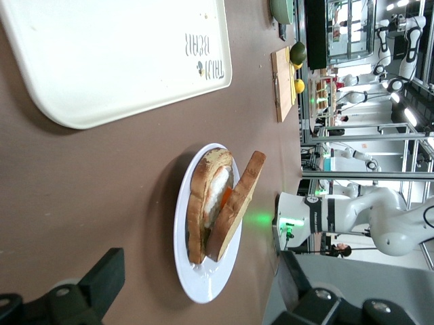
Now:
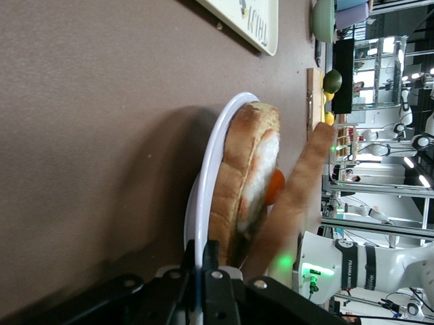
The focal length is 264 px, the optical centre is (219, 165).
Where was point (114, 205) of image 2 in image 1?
[146, 233]
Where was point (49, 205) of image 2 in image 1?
[123, 244]
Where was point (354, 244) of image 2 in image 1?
[319, 198]
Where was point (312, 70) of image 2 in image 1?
[275, 54]
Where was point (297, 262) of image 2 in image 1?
[275, 218]
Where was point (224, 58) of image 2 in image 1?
[191, 115]
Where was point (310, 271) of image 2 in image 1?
[286, 224]
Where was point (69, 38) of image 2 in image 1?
[116, 173]
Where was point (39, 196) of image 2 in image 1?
[119, 242]
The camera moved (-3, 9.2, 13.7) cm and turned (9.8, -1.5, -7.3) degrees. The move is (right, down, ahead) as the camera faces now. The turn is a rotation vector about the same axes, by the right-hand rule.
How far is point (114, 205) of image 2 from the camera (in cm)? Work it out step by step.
Match in image 1: (146, 233)
Lens distortion: small
Corrected for the turn = (146, 233) rotated by (-9.8, 1.5, 7.3) degrees = (138, 273)
Disparity in y = 273 − 205 = 68 px
Pixels from centre = 273 − 165 = 108 px
Depth = (focal length × move down − pixels from centre × move ahead) ÷ disparity = (264 × 9.2 − 108 × 13.7) ÷ 68 = (2428.8 − 1479.6) ÷ 68 = 949.2 ÷ 68 = 14.0 cm
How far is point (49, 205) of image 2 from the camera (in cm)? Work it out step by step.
Match in image 1: (123, 244)
Lens distortion: small
Corrected for the turn = (123, 244) rotated by (-9.8, 1.5, 7.3) degrees = (112, 282)
Disparity in y = 282 − 205 = 77 px
Pixels from centre = 282 − 165 = 117 px
Depth = (focal length × move down − pixels from centre × move ahead) ÷ disparity = (264 × 9.2 − 117 × 13.7) ÷ 77 = (2428.8 − 1602.9) ÷ 77 = 825.9 ÷ 77 = 10.7 cm
